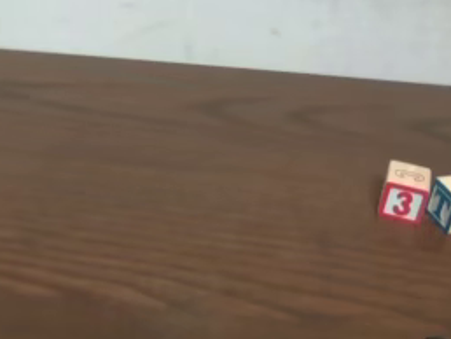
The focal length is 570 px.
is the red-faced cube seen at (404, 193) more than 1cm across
Yep.
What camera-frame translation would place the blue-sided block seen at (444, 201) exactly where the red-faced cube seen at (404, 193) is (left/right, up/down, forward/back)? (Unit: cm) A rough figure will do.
3cm to the left / 1cm up / 0cm forward.
